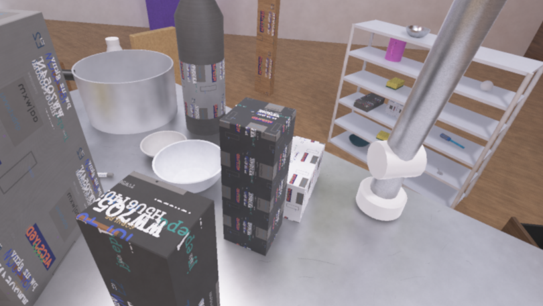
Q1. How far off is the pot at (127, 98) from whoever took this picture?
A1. The pot at (127, 98) sits about 58.5 centimetres away.

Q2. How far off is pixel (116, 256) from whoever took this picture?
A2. Pixel (116, 256) sits about 24.1 centimetres away.

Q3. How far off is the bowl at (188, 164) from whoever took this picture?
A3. The bowl at (188, 164) sits about 55.0 centimetres away.

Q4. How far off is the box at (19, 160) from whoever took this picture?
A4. The box at (19, 160) sits about 30.7 centimetres away.

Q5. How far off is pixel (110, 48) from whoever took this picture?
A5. Pixel (110, 48) sits about 74.0 centimetres away.

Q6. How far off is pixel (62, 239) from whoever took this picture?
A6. Pixel (62, 239) sits about 38.4 centimetres away.

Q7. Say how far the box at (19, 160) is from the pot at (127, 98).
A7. Around 30.1 centimetres.

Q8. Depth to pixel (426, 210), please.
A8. The camera is 51.2 centimetres from pixel (426, 210).

